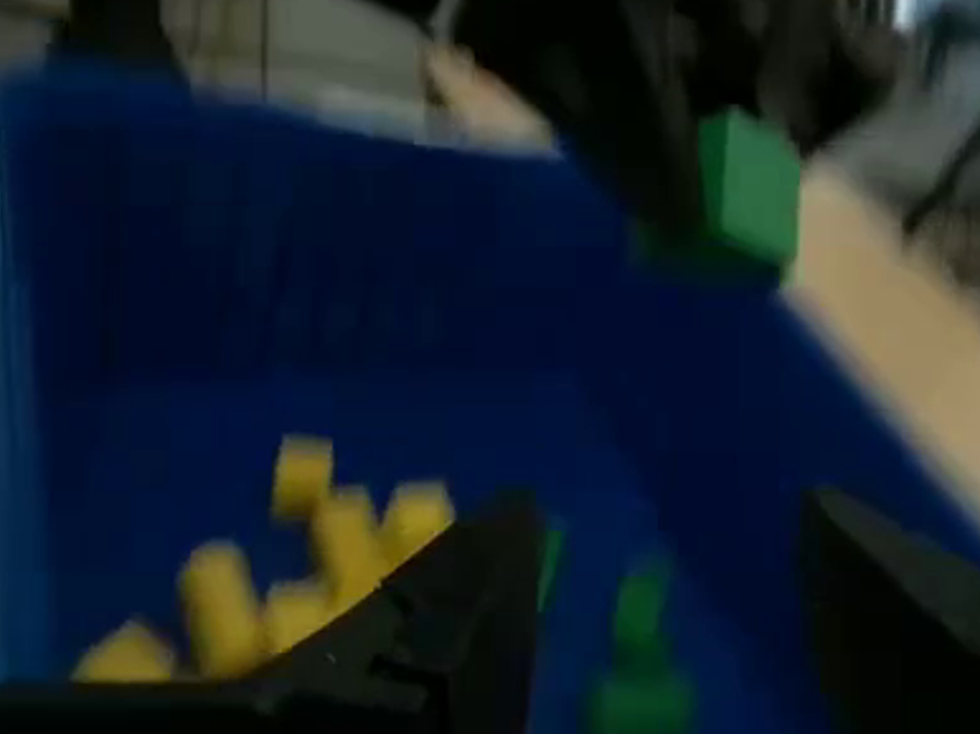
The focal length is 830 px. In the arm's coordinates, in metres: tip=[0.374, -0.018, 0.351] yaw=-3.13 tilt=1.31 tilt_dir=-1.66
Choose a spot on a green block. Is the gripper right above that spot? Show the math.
Green block: pixel (745, 184)
Where the gripper would land: below the image
Error right in the image ≈ 0.034 m
Error up in the image ≈ 0.131 m
Image right, in the arm's axes = (cos(yaw), sin(yaw)) = (cos(-3.13), sin(-3.13)) = (-1.000, -0.012)
Image up, in the arm's axes = (-sin(yaw), cos(yaw)) = (0.012, -1.000)
Move = error right × image right + error up × image up = 0.034 × (-1.000, -0.012) + 0.131 × (0.012, -1.000) = (-0.032, -0.131) m
Goal = tip + move = (0.374, -0.018) + (-0.032, -0.131) = (0.342, -0.149) m
Length of the move = √((-0.032)² + (-0.131)²) = 0.135 m
Lined up (within 0.02 m)? 0.135 ≥ 0.02, so no
